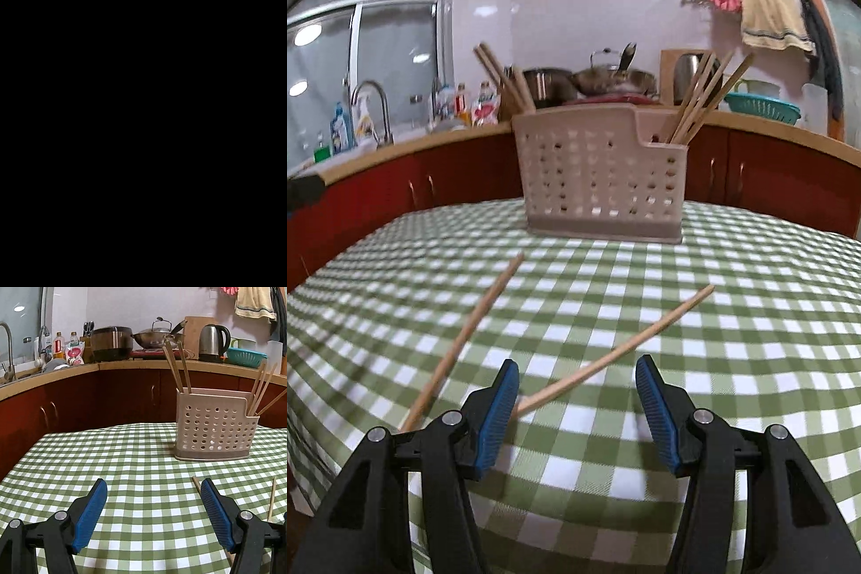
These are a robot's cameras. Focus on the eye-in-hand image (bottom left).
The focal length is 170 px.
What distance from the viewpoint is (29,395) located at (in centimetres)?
52.5

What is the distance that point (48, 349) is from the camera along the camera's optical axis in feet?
3.182

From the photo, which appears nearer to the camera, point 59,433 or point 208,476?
point 208,476

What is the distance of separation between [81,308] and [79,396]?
1.168 metres

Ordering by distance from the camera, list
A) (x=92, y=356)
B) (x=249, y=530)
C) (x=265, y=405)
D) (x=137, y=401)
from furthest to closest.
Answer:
1. (x=92, y=356)
2. (x=137, y=401)
3. (x=265, y=405)
4. (x=249, y=530)

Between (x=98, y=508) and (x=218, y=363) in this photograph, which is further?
(x=218, y=363)

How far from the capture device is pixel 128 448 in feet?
1.363

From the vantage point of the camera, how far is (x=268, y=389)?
1.952ft

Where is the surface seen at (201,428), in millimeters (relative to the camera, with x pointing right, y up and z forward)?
(115, 5, 325)

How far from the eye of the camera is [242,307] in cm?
81.7

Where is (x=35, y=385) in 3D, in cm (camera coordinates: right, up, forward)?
(-41.2, 17.4, 53.5)

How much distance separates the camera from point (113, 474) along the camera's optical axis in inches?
12.90

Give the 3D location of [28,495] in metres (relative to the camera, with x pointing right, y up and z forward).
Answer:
(-0.230, -0.123, 0.261)

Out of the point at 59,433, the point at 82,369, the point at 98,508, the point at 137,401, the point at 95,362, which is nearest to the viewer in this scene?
the point at 98,508

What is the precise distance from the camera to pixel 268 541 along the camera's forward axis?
5.4cm

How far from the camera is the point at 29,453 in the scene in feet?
1.327

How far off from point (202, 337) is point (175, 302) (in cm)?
54.0

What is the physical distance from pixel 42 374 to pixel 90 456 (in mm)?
476

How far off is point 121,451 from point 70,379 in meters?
0.516

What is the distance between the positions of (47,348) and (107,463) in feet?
3.524

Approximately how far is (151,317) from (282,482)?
140.6 cm

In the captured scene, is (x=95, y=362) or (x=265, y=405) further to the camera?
(x=95, y=362)

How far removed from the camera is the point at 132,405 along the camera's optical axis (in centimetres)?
91.5
